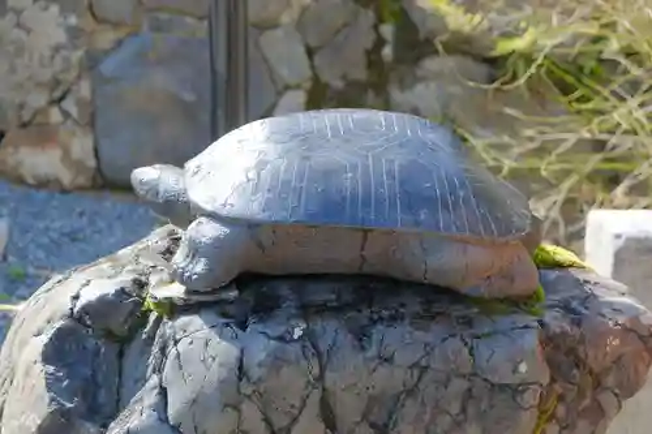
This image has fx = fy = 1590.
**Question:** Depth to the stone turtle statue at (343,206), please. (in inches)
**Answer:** 69.6 in

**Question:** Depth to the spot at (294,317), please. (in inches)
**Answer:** 71.7 in

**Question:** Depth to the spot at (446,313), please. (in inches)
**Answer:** 72.5 in

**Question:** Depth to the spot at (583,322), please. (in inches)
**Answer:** 73.7 in

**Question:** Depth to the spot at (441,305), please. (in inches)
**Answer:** 72.9 in

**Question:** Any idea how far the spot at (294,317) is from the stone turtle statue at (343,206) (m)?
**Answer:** 0.148 m

